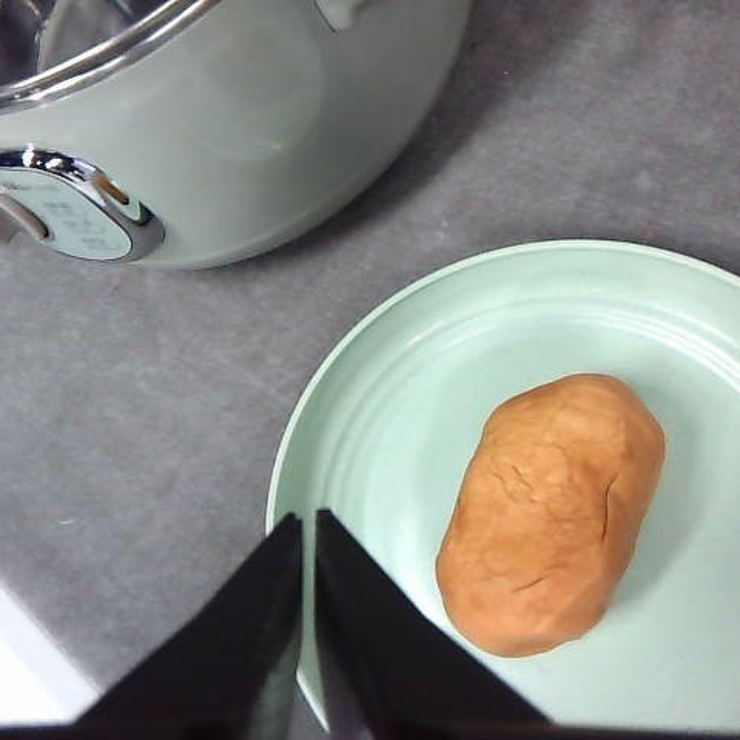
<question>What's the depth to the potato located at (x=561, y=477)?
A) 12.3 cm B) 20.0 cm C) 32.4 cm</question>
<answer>B)</answer>
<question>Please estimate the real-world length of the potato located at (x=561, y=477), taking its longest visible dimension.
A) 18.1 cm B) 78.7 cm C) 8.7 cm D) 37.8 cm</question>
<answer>C)</answer>
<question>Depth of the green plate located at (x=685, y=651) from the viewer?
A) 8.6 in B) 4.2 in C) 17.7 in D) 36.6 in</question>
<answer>A)</answer>
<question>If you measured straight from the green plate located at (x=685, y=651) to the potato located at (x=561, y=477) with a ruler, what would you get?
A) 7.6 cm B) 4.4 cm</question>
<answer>A)</answer>
